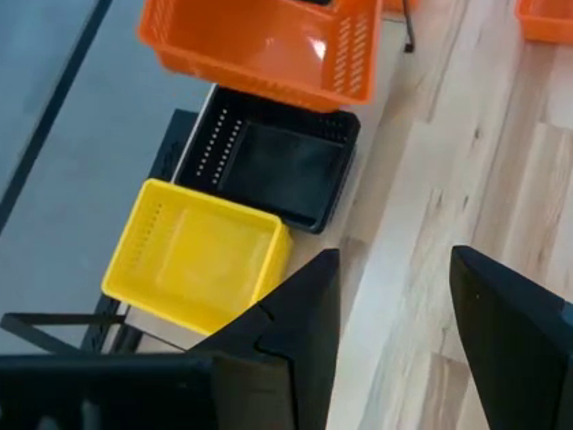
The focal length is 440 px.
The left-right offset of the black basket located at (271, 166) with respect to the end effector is 0.102 m to the left.
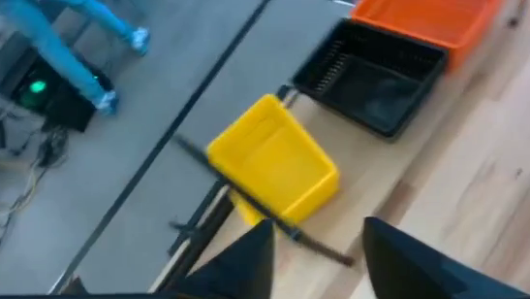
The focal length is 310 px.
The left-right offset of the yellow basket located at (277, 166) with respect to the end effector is 0.027 m to the left.
